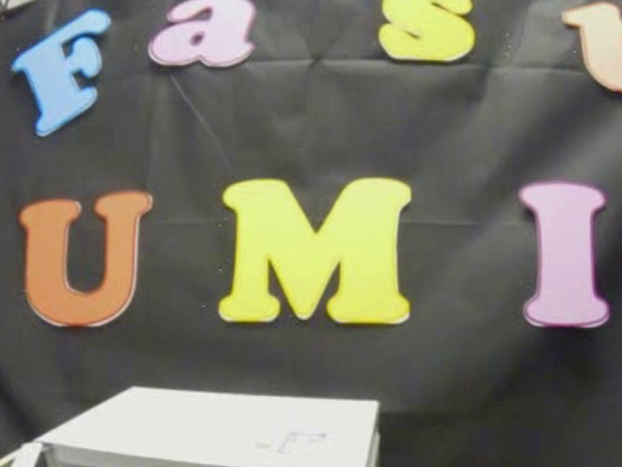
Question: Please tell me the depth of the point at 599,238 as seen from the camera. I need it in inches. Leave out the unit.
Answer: 33.7

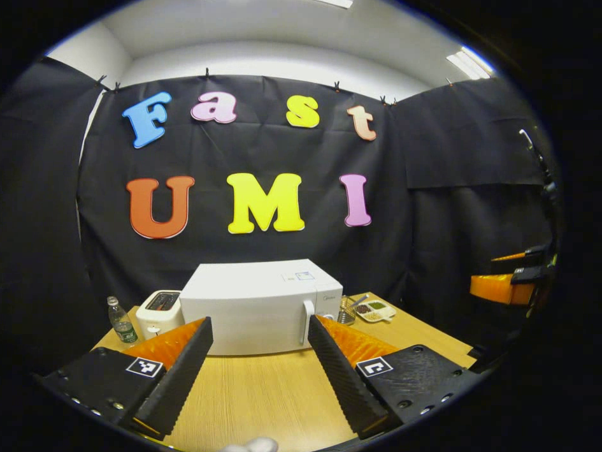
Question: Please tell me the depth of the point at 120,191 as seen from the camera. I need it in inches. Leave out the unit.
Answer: 23.0

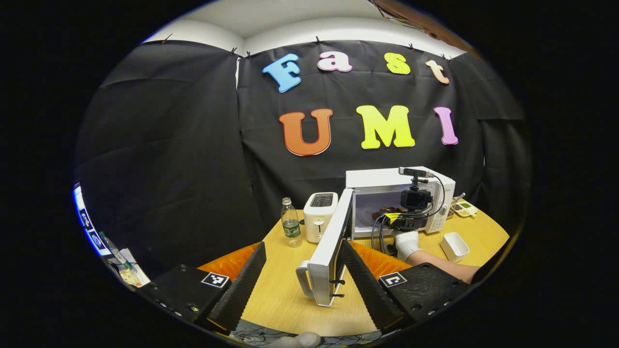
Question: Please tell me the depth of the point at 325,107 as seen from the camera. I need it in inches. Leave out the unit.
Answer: 31.5

